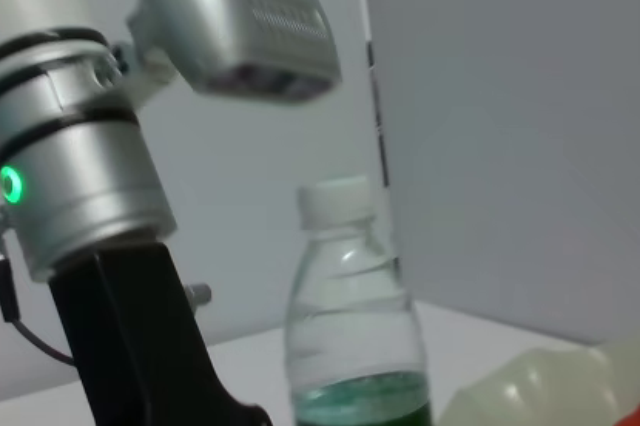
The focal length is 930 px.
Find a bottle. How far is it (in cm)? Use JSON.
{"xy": [357, 374], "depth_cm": 38.3}
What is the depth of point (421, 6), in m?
0.84
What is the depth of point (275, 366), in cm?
76.3
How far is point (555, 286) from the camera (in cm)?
73.5
